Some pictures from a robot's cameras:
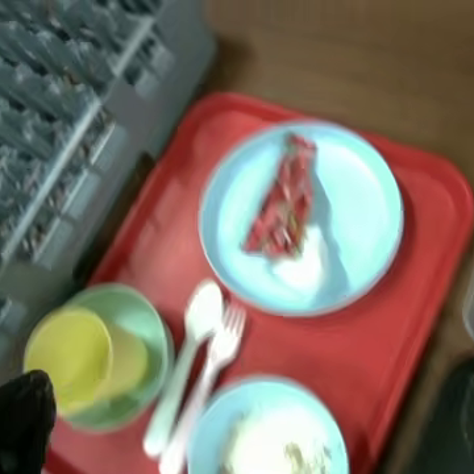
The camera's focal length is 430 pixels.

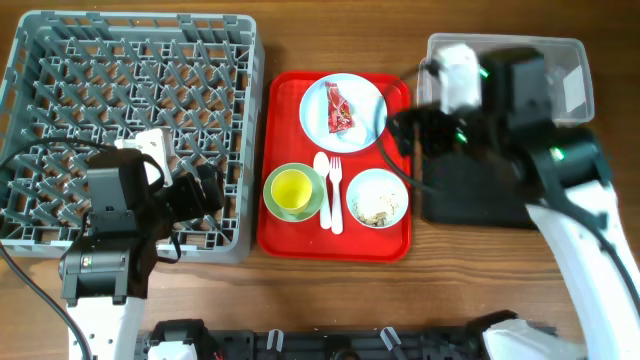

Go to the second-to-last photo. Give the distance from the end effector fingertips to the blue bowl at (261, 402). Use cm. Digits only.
27.2
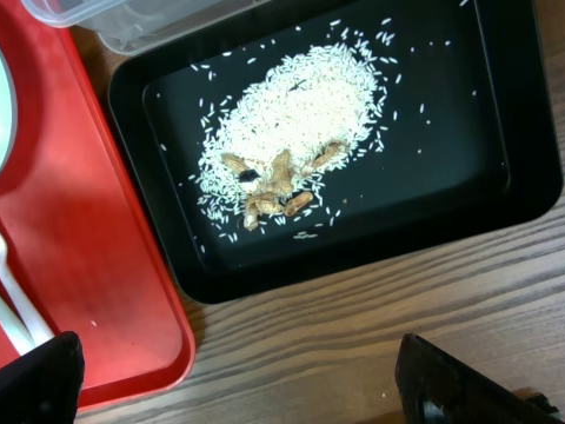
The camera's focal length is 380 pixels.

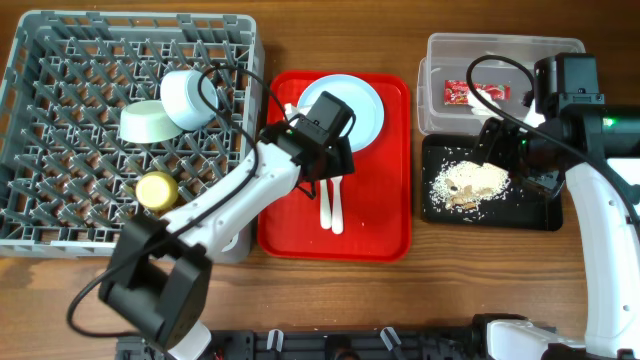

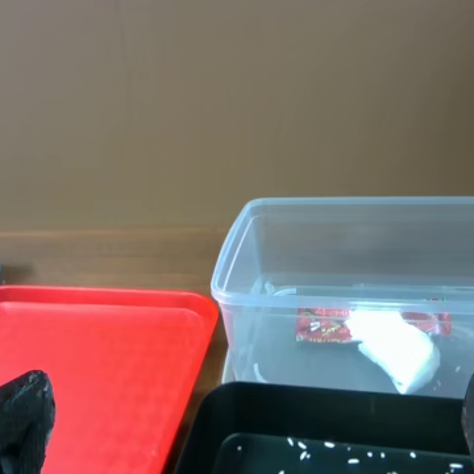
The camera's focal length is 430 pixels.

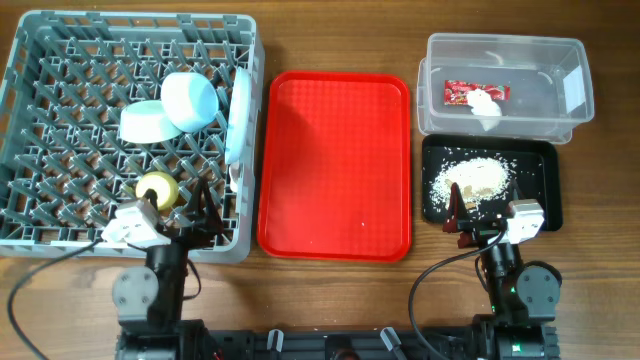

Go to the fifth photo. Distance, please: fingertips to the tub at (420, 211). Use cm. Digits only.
35.9
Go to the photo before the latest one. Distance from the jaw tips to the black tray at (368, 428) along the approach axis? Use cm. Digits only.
13.6
